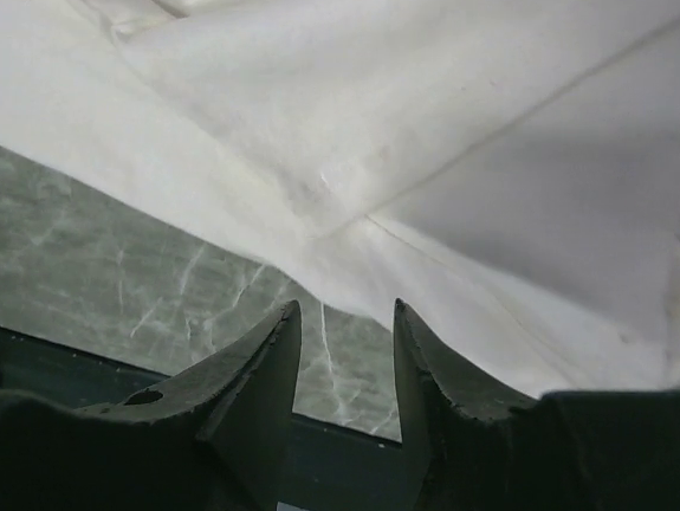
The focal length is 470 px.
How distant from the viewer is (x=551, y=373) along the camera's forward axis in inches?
8.57

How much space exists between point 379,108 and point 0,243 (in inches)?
9.38

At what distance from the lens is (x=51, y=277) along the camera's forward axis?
0.279 metres

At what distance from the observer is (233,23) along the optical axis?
0.522ft

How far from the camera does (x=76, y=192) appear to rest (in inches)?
9.09

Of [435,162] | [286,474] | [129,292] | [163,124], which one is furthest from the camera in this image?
[286,474]

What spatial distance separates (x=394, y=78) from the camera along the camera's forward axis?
156 mm

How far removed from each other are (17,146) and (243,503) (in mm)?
198

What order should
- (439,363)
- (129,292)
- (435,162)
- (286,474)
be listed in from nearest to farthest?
(439,363)
(435,162)
(129,292)
(286,474)

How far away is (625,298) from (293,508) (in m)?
0.308

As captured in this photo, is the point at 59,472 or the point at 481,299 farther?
the point at 481,299

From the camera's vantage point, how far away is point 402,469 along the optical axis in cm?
30.0

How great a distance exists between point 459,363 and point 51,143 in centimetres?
19.7

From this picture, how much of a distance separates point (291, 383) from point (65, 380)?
11.30 inches

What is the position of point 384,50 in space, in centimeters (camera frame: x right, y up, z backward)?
(1.5, 6.7, -15.2)

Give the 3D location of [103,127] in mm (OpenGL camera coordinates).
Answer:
(-98, 53, -196)

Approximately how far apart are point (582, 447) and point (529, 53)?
0.140 metres

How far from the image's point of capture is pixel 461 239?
0.188 m

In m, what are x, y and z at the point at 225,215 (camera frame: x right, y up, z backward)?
(-0.051, 0.018, -0.211)

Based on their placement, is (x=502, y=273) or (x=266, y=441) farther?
(x=502, y=273)

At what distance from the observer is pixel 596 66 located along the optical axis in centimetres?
13.8

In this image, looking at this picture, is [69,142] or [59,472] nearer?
[59,472]

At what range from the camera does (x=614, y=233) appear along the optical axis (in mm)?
168
